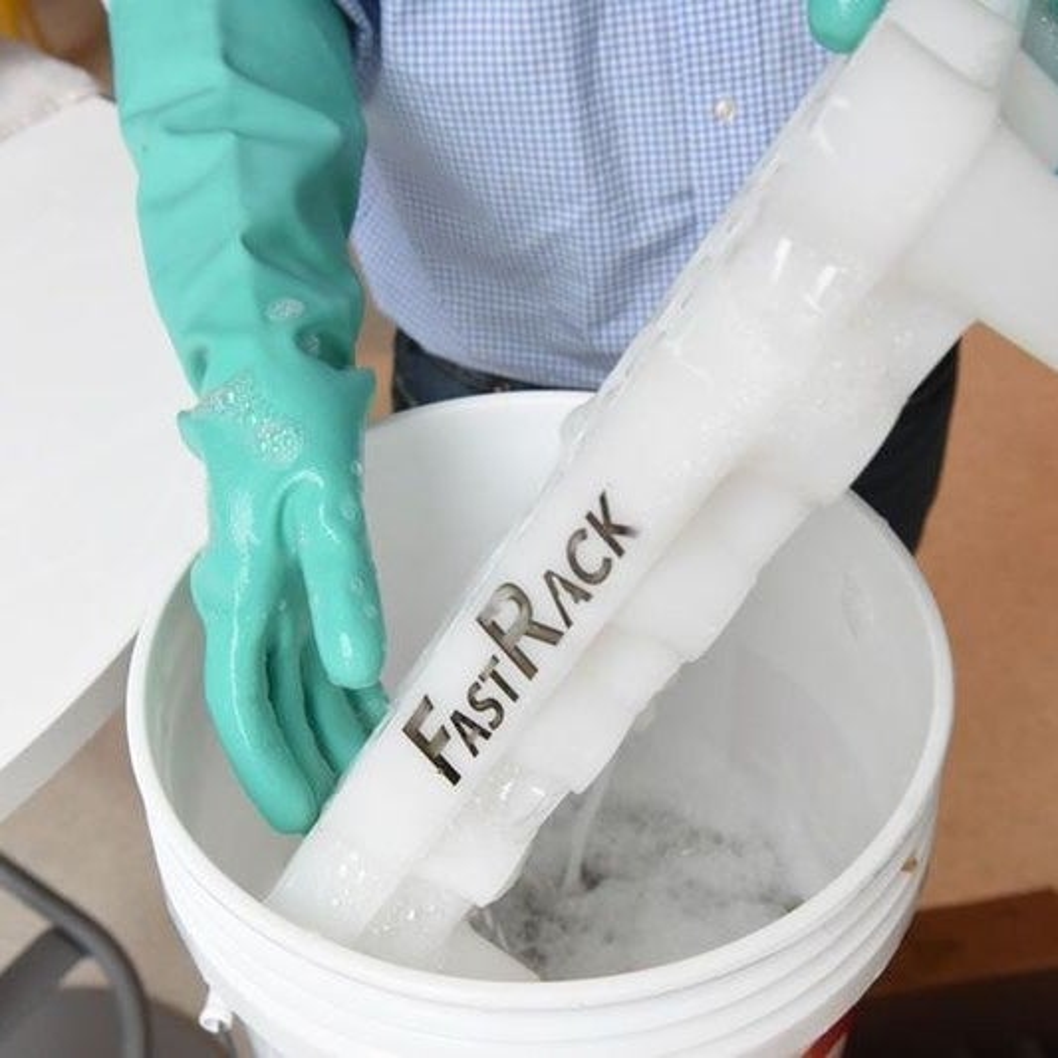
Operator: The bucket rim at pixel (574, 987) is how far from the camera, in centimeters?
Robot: I'd estimate 84.3 centimeters.
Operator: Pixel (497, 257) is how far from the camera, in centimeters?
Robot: I'd estimate 119.0 centimeters.
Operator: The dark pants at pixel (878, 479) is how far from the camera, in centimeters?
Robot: I'd estimate 127.9 centimeters.
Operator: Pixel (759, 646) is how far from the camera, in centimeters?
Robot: I'd estimate 109.4 centimeters.
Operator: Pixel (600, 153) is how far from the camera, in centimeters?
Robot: I'd estimate 112.8 centimeters.
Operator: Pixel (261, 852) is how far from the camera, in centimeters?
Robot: I'd estimate 104.8 centimeters.
